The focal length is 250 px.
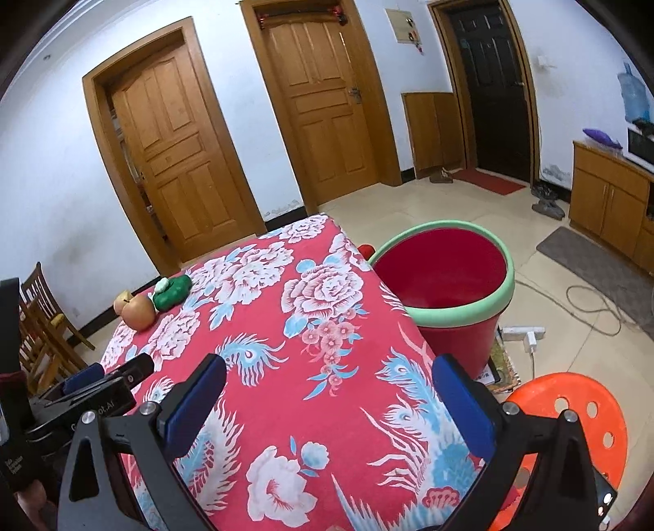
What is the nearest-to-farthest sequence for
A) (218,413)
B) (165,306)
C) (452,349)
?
1. (218,413)
2. (452,349)
3. (165,306)

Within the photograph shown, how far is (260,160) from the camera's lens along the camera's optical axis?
165.8 cm

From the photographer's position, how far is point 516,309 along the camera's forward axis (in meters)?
0.796

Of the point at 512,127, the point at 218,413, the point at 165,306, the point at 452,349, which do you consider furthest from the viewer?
the point at 512,127

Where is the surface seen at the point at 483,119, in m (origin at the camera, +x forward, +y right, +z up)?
(1.809, 1.622, 1.715)

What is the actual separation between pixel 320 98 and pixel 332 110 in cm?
16.1

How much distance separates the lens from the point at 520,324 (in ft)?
2.423

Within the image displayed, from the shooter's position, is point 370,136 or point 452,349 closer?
point 452,349

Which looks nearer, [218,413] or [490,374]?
[218,413]

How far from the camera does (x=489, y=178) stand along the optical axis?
1.941 meters

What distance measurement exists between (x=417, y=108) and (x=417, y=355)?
8.071 feet

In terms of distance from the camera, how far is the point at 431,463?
0.449 ft

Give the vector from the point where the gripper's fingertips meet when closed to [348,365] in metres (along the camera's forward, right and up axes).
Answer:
(0.102, 0.018, -0.041)

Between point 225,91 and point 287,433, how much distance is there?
1977mm

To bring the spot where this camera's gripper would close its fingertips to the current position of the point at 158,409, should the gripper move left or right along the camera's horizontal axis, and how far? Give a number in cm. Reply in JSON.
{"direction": "left", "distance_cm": 5.9}

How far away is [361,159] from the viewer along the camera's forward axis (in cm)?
219.5

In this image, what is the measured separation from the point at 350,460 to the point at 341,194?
2349 millimetres

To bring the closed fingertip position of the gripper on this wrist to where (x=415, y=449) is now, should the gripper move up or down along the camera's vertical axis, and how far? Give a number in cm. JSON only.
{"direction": "down", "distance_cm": 8.7}

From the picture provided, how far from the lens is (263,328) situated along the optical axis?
0.304 meters

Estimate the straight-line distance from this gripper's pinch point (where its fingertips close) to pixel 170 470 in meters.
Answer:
0.099

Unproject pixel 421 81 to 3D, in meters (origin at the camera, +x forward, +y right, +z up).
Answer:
(1.685, 0.893, 1.943)

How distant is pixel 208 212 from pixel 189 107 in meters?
0.951

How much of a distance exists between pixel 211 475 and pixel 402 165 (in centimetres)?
250.6

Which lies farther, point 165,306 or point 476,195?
point 476,195

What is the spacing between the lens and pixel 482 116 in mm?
1796

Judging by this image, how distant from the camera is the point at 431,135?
6.606 ft

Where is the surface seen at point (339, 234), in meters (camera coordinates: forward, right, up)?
(0.449, 0.022, 0.091)
